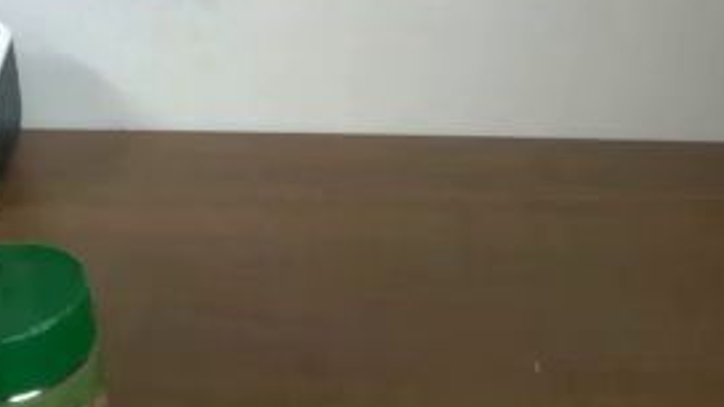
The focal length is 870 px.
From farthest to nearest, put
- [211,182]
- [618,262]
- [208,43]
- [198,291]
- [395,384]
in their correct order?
[208,43]
[211,182]
[618,262]
[198,291]
[395,384]

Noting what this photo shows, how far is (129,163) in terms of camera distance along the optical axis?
0.575 meters

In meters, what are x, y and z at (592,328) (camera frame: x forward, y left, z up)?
(0.433, -0.110, -0.061)

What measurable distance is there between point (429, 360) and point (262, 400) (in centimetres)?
8.2

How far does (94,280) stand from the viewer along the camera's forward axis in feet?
1.461

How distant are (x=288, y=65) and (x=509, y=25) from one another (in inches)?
5.94

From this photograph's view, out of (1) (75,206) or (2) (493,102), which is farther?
(2) (493,102)

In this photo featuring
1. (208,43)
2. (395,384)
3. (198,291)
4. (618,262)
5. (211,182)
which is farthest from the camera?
(208,43)

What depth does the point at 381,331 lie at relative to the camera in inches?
16.55

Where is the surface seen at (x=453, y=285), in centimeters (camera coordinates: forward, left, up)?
(46.1, -4.6, -4.3)

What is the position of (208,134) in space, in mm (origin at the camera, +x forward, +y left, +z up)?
(626, 113, 50)

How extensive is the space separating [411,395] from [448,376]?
22 millimetres

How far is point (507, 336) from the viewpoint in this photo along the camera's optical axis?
422 millimetres

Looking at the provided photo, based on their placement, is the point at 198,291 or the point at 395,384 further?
the point at 198,291

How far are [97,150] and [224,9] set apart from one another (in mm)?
133

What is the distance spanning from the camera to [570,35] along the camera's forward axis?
23.76 inches

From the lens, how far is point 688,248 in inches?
20.02

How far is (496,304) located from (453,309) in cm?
2.3

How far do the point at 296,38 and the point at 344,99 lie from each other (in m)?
0.056

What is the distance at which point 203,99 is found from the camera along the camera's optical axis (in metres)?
0.617

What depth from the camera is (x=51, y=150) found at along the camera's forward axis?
59.2cm

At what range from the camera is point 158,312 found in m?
0.423

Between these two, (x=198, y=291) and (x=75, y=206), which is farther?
(x=75, y=206)
